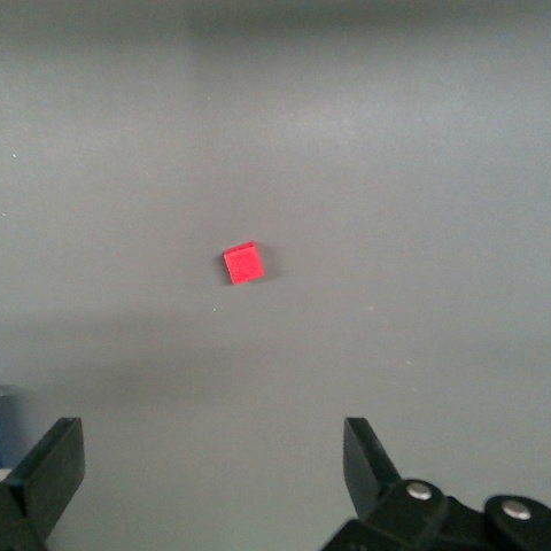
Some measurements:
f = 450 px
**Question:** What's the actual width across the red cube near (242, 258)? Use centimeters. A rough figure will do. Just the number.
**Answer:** 4

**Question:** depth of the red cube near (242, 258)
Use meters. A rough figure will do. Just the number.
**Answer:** 0.51

